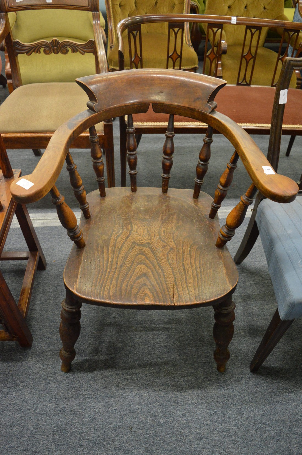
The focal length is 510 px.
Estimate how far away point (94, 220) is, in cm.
128.8
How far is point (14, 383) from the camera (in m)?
1.353
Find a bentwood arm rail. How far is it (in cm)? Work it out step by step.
Pixel: (151, 94)
Endpoints: (61, 126), (297, 185)
Apparent span = √((297 − 61)² + (185 − 126)²) = 243 px
Actual span ≈ 58.0 cm
Depth = focal length × actual span / apparent span = 510 × 58.0 / 243 = 121.7 cm
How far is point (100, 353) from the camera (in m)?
1.420
